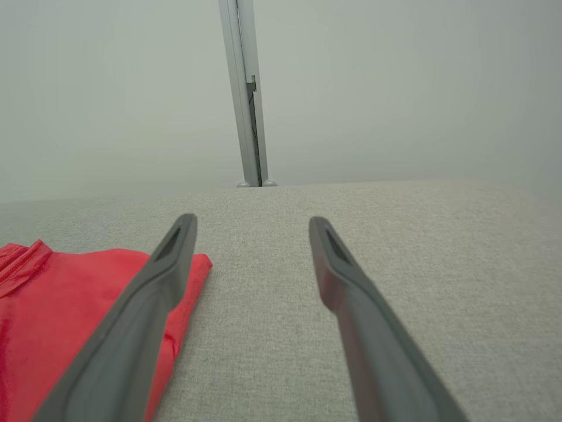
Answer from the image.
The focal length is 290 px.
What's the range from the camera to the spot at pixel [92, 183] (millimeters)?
769

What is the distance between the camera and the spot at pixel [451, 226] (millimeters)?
319

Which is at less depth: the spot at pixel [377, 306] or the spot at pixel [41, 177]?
spot at pixel [377, 306]

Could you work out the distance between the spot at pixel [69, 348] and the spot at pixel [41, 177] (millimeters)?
855

